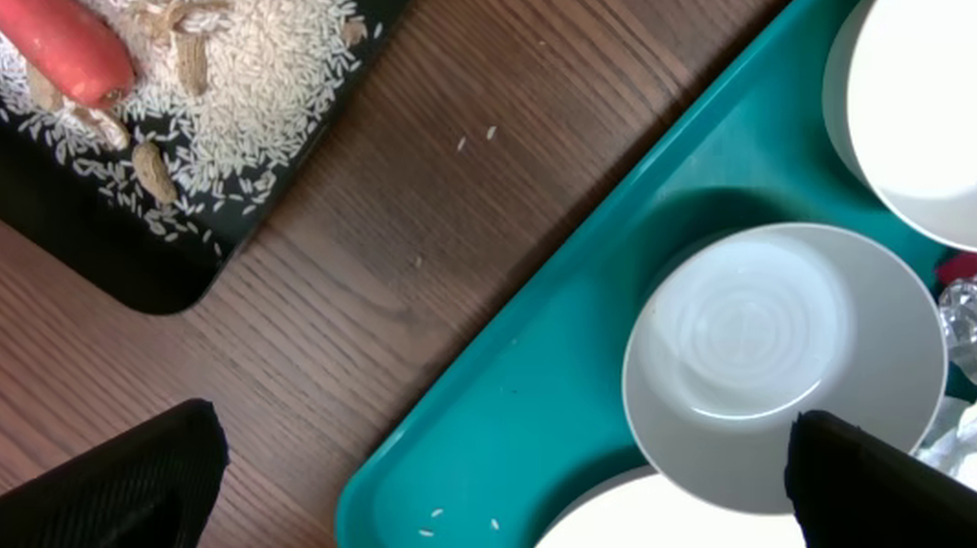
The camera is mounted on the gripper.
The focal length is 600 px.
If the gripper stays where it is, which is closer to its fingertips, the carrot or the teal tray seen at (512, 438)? teal tray
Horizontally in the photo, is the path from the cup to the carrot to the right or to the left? left
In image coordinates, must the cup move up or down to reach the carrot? up
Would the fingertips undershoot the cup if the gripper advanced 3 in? yes
